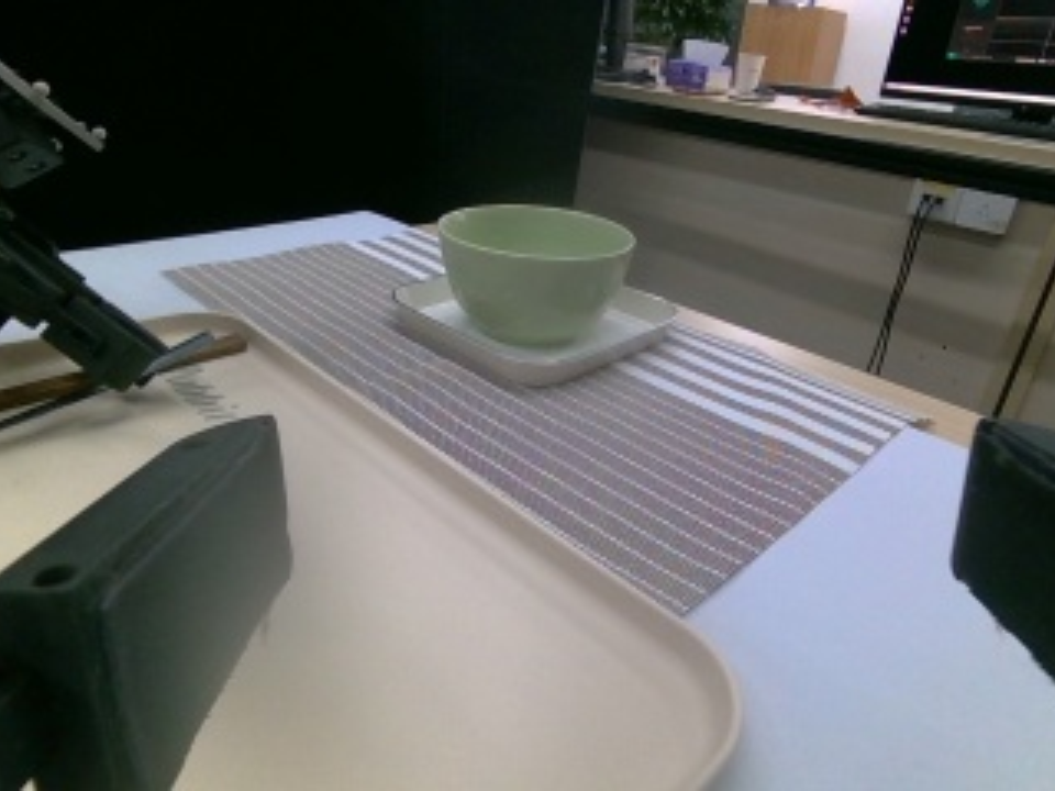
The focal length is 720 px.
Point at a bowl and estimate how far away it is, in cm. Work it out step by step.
Pixel: (535, 258)
Edges: (446, 275), (624, 275)
Span in pixels = 624 - 446 = 178 px
Physical span: about 10.4 cm
Distance from the camera = focal length * physical span / span in pixels = 720 * 10.4 / 178 = 42.1 cm
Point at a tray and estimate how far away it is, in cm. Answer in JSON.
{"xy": [466, 667], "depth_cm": 21.9}
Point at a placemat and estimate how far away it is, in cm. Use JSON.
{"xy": [670, 456], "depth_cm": 34.6}
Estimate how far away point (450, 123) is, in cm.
120.1
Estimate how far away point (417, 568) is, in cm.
25.7
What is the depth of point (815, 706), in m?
0.22
